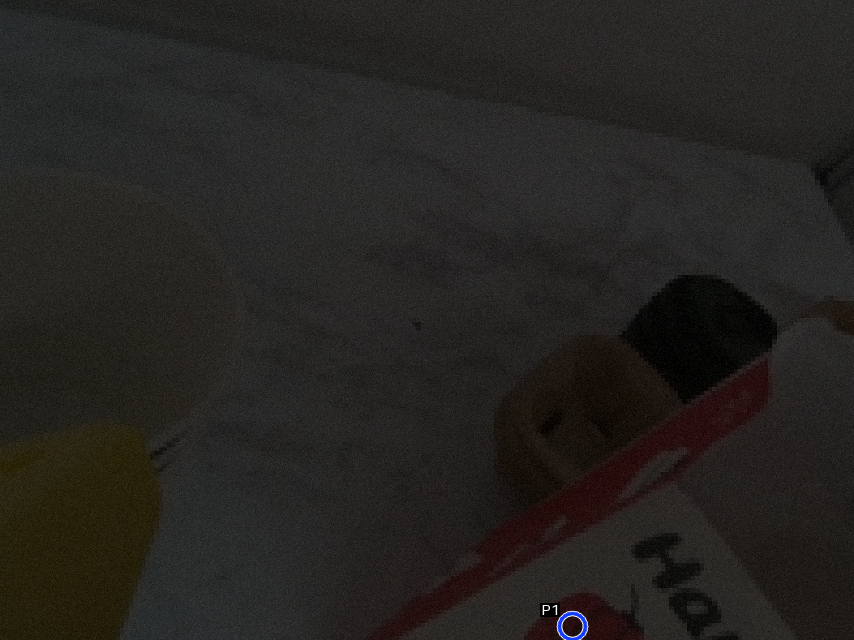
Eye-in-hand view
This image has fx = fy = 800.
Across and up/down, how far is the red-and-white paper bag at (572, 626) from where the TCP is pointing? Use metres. right by 0.005 / down by 0.149
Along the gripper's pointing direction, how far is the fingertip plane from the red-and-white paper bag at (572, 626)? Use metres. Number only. 0.079
